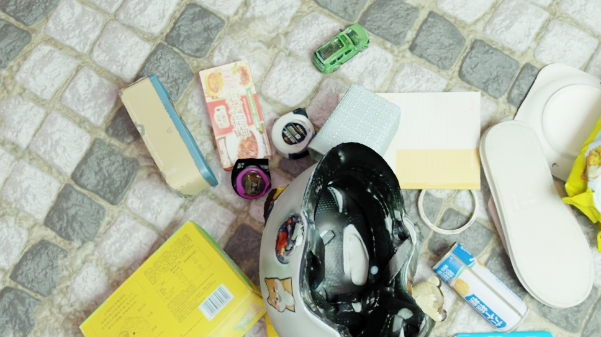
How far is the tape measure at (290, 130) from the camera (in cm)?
82.9
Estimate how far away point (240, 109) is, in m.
0.83
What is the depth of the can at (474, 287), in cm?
78.7
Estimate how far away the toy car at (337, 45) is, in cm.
84.4
